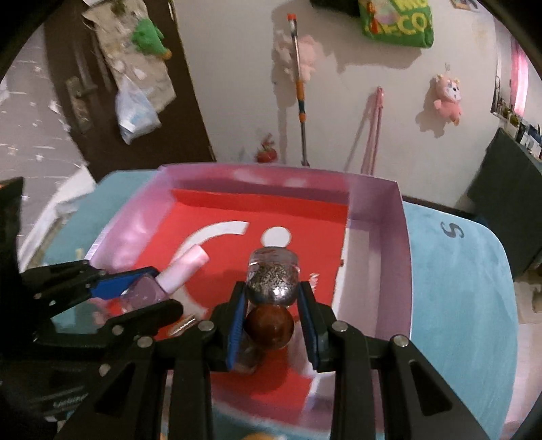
The width across the glitter jar at (273, 269) works out to 29 millimetres.
The picture puts the glitter jar at (273, 269) at a depth of 110 millimetres.
From the lens, the brown ball at (270, 323) is about 96 millimetres away.
